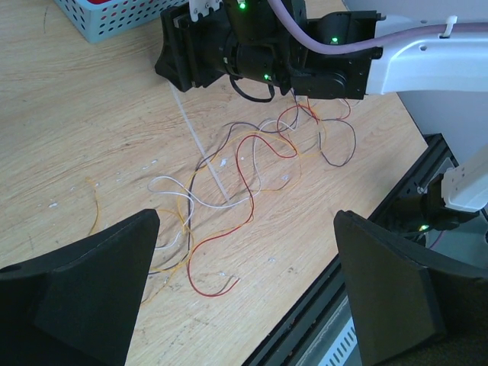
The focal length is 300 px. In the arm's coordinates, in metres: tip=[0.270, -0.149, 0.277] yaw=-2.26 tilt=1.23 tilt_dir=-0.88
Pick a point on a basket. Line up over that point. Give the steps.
Basket: at (104, 20)
Going straight down, the gripper lands at: (142, 255)
Error right in the image ≈ -0.085 m
Error up in the image ≈ 0.284 m
Image right, in the arm's axes = (cos(yaw), sin(yaw)) = (cos(-2.26), sin(-2.26)) = (-0.636, -0.772)
Image up, in the arm's axes = (-sin(yaw), cos(yaw)) = (0.772, -0.636)
Move = error right · image right + error up · image up = -0.085 · (-0.636, -0.772) + 0.284 · (0.772, -0.636) = (0.273, -0.115) m
Goal = tip + move = (0.270, -0.149) + (0.273, -0.115) = (0.543, -0.264) m
Length of the move = √(0.273² + (-0.115)²) = 0.296 m
Lined up to begin with (within 0.02 m)? 0.296 ≥ 0.02, so no
